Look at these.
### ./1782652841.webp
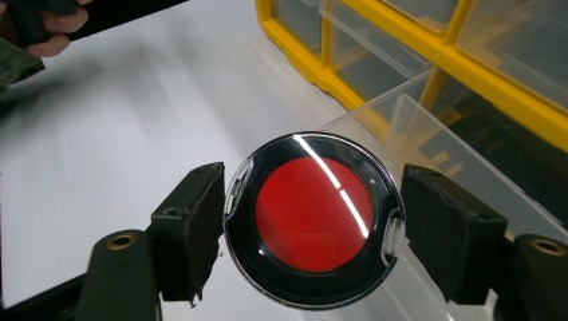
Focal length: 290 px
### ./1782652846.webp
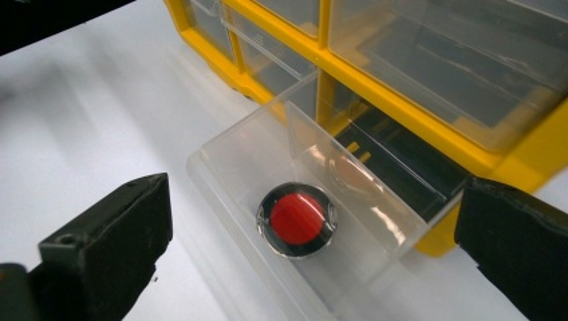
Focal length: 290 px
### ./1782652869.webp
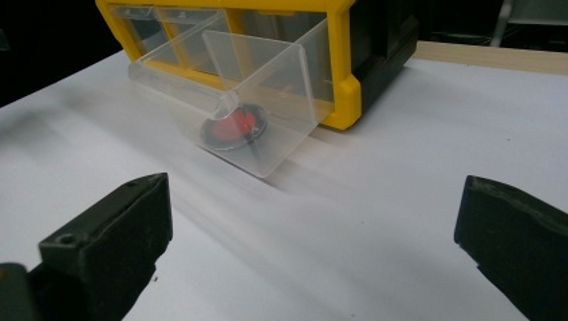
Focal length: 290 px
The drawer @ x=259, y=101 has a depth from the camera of 18.6cm.
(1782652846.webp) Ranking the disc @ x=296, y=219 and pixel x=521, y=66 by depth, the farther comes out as the disc @ x=296, y=219.
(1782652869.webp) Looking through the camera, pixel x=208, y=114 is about 17.3cm away.
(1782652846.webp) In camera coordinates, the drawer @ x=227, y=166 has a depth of 21.3cm.
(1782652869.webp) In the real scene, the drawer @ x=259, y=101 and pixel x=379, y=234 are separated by 11.8cm, point to point.
